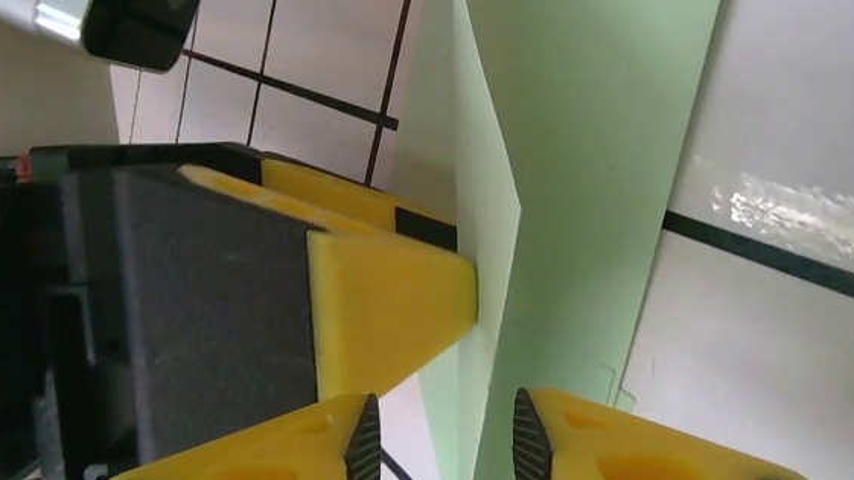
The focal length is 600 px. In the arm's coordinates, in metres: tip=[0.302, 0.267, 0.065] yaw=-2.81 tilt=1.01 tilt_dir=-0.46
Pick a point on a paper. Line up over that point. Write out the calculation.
Paper: at (585, 35)
Going straight down, the gripper lands at: (629, 391)
Error right in the image ≈ -0.002 m
Error up in the image ≈ 0.080 m
Image right, in the arm's axes = (cos(yaw), sin(yaw)) = (cos(-2.81), sin(-2.81)) = (-0.946, -0.326)
Image up, in the arm's axes = (-sin(yaw), cos(yaw)) = (0.326, -0.946)
Move = error right × image right + error up × image up = -0.002 × (-0.946, -0.326) + 0.080 × (0.326, -0.946) = (0.028, -0.075) m
Target = tip + move = (0.302, 0.267) + (0.028, -0.075) = (0.330, 0.192) m
Length of the move = √(0.028² + (-0.075)²) = 0.080 m
Lined up before moving (within 0.02 m)? 0.080 ≥ 0.02, so no
